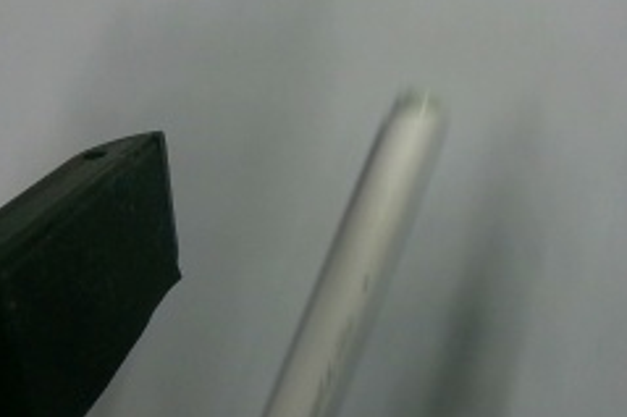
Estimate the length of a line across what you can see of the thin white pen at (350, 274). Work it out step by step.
Actual span ≈ 1.7 cm
Edges: (324, 264), (383, 288)
Span in the image = √((383 - 324)² + (288 - 264)²) = 64 px
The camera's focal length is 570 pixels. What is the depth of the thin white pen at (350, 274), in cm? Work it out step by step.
Depth = focal length · actual span / span in the image = 570 · 1.7 / 64 = 15.1 cm
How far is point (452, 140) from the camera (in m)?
0.16
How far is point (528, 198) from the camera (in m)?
0.16
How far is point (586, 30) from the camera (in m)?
0.17
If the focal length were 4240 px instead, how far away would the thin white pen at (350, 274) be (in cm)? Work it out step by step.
Depth = focal length · actual span / span in the image = 4240 · 1.7 / 64 = 112.6 cm
